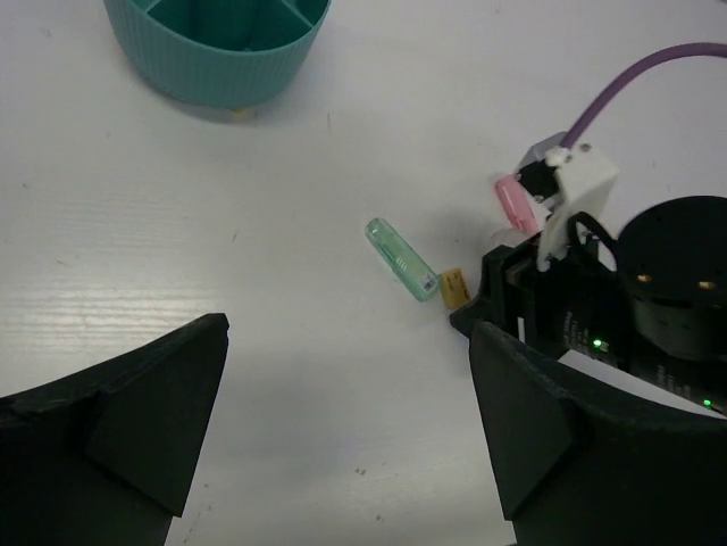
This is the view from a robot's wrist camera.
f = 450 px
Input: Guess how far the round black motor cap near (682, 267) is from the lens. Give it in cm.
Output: 18.6 cm
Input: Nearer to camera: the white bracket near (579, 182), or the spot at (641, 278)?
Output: The spot at (641, 278)
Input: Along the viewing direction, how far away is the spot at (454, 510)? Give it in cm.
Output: 38.5 cm
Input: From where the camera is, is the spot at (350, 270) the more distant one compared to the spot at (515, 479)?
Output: Yes
